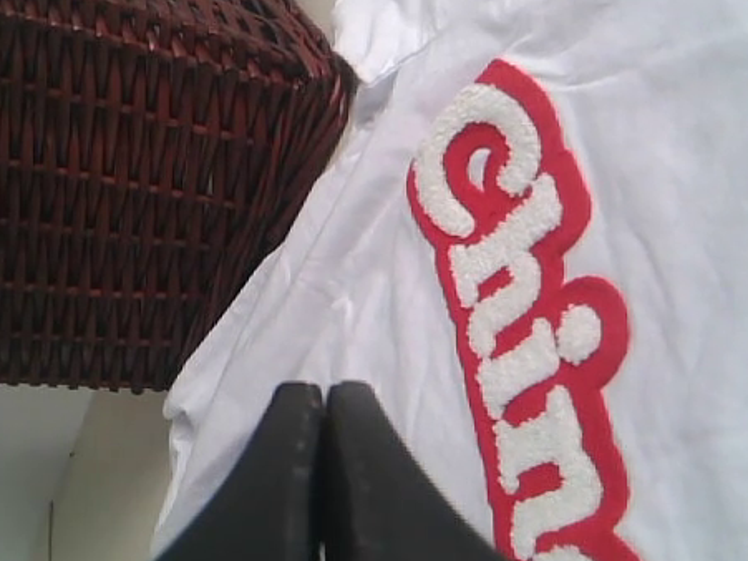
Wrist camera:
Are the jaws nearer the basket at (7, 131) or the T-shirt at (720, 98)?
the T-shirt
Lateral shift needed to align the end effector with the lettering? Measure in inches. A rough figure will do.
right by 3 inches
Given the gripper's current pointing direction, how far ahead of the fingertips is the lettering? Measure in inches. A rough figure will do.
roughly 7 inches
